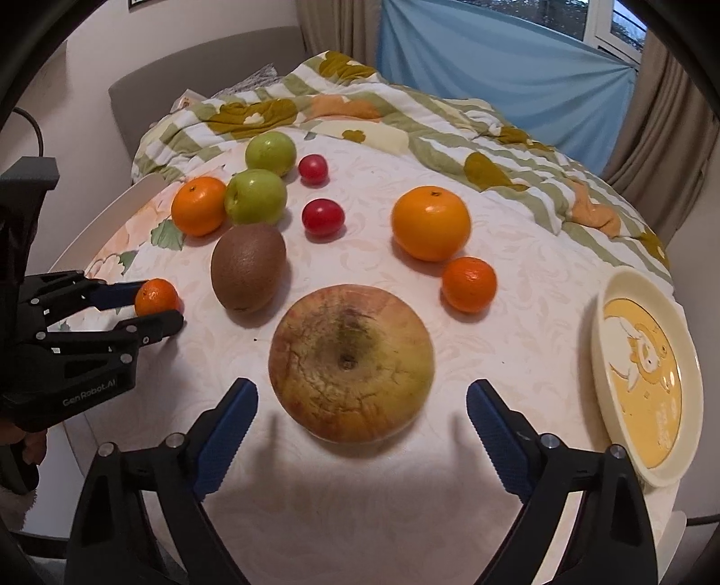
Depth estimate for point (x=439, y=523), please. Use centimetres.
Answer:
10.7 cm, roughly.
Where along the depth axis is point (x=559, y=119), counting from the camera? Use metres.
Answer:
About 0.821 m.
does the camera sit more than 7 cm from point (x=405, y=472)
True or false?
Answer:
true
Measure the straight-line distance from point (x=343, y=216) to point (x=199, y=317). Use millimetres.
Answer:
Estimated: 131 mm.
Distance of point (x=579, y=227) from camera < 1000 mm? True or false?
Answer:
true
